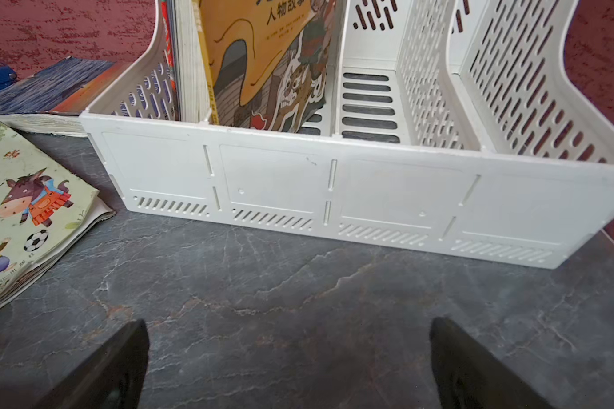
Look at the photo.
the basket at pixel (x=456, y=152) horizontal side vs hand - Right
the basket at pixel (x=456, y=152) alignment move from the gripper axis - Right by 8.7 cm / up by 2.3 cm
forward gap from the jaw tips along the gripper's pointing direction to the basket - 8.7 cm
